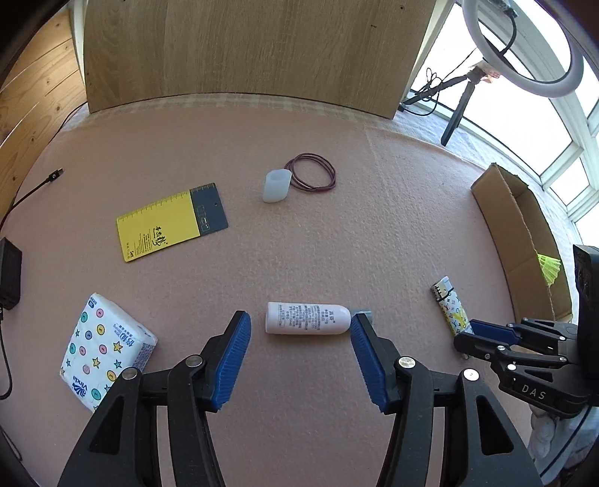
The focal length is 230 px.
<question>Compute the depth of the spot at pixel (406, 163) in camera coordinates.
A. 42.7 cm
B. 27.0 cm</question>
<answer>B</answer>
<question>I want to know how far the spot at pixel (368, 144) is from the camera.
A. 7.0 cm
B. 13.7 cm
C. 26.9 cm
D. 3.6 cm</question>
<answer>C</answer>
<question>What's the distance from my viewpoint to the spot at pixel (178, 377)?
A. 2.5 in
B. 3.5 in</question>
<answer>A</answer>
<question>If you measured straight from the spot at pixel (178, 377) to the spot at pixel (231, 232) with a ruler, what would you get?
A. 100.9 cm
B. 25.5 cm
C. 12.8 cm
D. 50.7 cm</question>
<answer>C</answer>
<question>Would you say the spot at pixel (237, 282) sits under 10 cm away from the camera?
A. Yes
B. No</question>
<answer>B</answer>
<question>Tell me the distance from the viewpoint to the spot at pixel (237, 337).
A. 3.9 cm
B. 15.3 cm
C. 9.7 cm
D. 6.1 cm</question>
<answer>C</answer>
